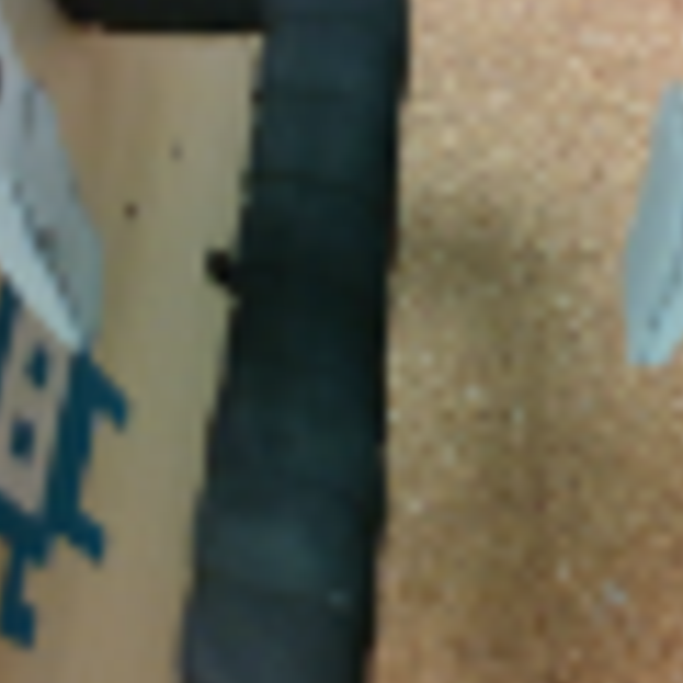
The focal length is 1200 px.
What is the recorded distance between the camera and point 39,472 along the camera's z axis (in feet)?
0.794

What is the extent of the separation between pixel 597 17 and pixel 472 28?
41 millimetres

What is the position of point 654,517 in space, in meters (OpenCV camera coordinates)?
(0.081, 0.046, 0.311)

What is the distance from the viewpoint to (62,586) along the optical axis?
249 millimetres

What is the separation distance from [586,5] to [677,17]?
0.030m

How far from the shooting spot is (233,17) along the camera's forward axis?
0.251 meters

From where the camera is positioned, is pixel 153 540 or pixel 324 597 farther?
pixel 153 540

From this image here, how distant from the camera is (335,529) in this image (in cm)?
17.8

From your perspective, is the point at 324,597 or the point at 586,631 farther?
the point at 586,631

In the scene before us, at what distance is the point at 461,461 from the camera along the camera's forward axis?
1.079ft

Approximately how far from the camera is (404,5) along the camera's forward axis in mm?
232

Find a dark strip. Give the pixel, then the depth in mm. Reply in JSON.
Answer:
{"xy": [301, 347], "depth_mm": 195}

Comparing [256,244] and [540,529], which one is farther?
[540,529]

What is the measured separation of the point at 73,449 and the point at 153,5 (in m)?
0.096

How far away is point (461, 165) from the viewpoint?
37.0 cm

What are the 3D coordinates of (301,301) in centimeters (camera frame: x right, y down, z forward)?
(-0.7, -0.7, 19.9)

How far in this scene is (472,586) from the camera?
0.313 metres
